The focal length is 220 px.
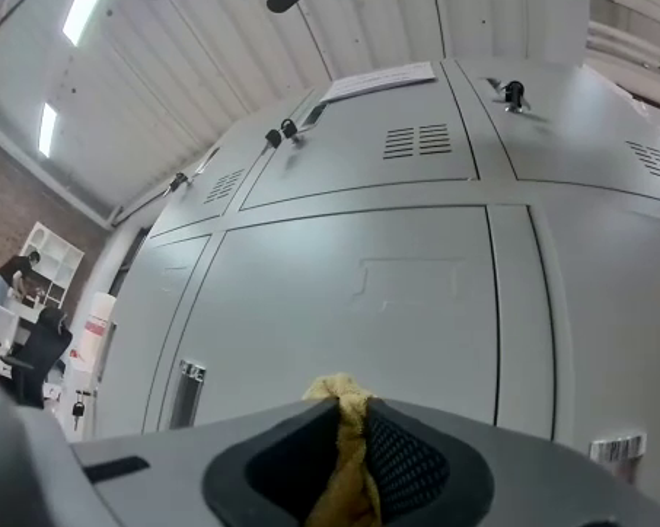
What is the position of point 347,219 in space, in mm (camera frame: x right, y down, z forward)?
(14, -37, 183)

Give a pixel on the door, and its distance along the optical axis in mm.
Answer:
[359,293], 141 mm

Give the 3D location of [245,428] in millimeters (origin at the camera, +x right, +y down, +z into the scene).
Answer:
(-30, 54, 60)

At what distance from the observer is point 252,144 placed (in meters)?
0.401

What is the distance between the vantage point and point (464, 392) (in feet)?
0.280

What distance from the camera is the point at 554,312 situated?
0.083 metres

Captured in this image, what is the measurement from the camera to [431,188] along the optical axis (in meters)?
0.165

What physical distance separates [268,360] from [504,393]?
5.72 inches

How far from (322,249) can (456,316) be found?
0.110 metres

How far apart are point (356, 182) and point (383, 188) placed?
0.031 meters

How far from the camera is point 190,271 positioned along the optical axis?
0.250m

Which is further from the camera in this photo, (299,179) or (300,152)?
(300,152)

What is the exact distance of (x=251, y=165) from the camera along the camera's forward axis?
0.340 m

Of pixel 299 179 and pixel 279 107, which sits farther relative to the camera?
pixel 279 107

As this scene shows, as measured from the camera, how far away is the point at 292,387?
0.125 metres

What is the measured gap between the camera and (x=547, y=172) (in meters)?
0.129

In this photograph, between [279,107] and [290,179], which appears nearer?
[290,179]

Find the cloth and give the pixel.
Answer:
(337, 498)

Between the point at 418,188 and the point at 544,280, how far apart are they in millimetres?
116
